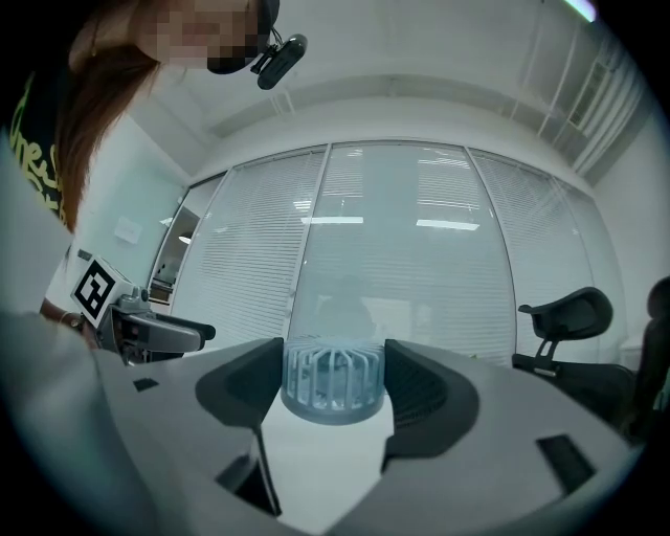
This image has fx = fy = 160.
1. In this picture, how far from the camera is the spot at [239, 309] (millimetres)?
Estimated at 760 millimeters.
2. Along the viewing direction, how far away is the spot at [232, 198] (millimetres)?
About 1110 millimeters from the camera.
3. Quick one: depth of the spot at [320, 180] (millimetres)?
942 millimeters from the camera.
4. Let me know the depth of the spot at [336, 147]. I need it in millimetres.
Roughly 1056 millimeters.
5. How far is the spot at [209, 181] beyond the spot at [241, 163] as seen from the camera (millimetres)?
The spot at [209, 181] sits 190 millimeters further back.
